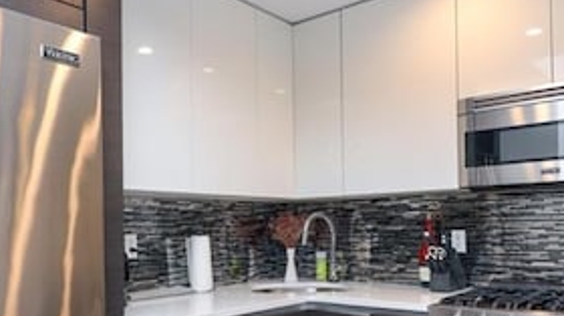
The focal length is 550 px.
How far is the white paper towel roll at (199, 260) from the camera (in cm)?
278.1
